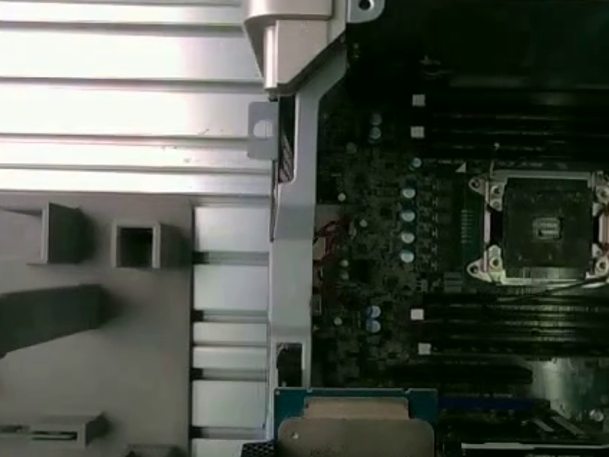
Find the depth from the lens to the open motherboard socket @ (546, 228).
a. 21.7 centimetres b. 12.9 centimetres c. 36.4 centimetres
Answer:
c.
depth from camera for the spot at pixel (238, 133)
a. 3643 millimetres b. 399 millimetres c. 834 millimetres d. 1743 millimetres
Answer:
b.
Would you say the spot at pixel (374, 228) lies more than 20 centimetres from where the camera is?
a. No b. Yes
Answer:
b.
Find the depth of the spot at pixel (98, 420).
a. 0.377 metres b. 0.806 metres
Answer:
a.
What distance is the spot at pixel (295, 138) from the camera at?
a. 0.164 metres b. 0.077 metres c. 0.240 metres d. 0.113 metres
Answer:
c.
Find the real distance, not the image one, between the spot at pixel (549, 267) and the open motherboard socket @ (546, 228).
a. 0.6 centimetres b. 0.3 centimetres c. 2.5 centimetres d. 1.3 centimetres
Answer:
c.
